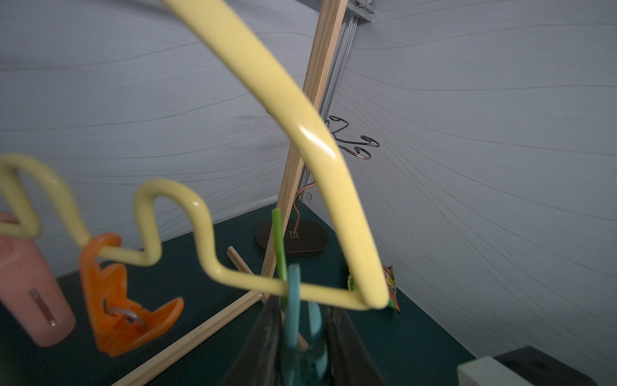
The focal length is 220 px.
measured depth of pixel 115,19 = 30 centimeters
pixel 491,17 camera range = 41 centimeters
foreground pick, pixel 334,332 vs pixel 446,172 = pixel 334,332
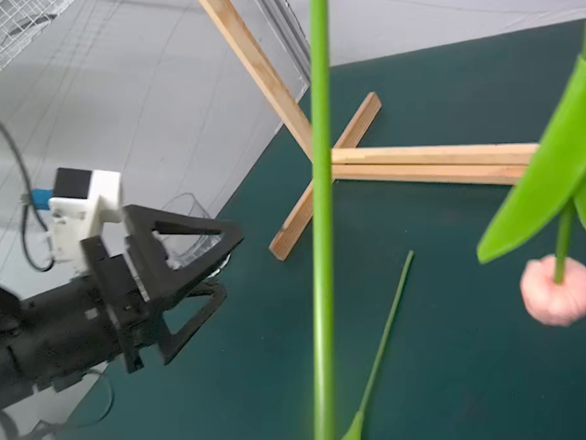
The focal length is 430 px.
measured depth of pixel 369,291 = 44 centimeters
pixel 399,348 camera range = 38 centimeters
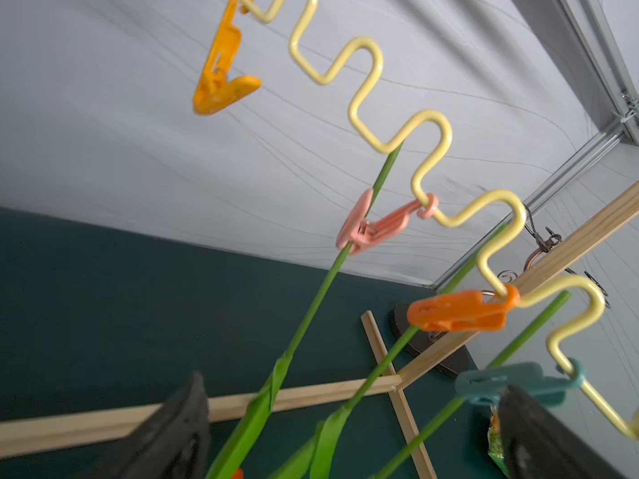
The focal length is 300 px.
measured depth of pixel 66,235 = 43 centimeters
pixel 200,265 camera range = 50 centimeters
